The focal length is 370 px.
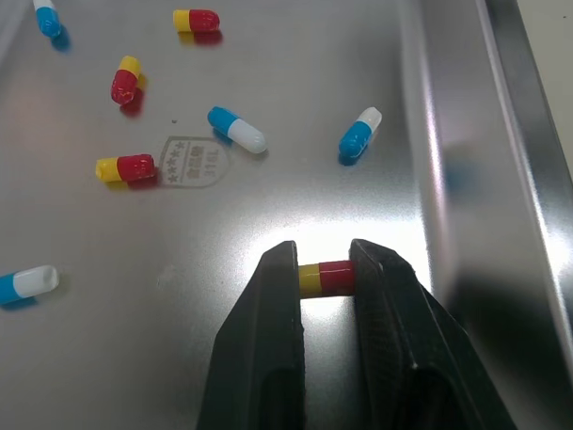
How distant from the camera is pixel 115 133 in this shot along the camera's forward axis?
0.128 metres

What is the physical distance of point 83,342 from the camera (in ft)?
0.325

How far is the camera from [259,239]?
0.109m

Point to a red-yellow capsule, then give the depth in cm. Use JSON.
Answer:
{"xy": [326, 278], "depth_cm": 9.9}

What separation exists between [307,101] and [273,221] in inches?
1.85

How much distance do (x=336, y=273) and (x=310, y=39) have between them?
93 mm

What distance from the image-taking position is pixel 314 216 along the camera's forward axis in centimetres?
11.1

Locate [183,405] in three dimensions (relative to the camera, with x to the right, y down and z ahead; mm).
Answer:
(-25, 47, 91)

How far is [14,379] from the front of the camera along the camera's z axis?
9.6cm

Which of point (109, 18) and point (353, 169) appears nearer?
point (353, 169)

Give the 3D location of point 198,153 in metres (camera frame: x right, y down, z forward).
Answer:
(-0.029, -0.020, 0.123)

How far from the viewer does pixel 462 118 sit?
10.9 centimetres

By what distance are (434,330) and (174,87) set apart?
0.119 metres

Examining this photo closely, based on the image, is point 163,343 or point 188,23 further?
point 188,23

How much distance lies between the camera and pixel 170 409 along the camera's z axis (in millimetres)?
91

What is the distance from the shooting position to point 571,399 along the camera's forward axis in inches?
2.65

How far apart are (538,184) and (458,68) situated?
4.9 cm

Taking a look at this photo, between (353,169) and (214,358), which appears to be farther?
(353,169)
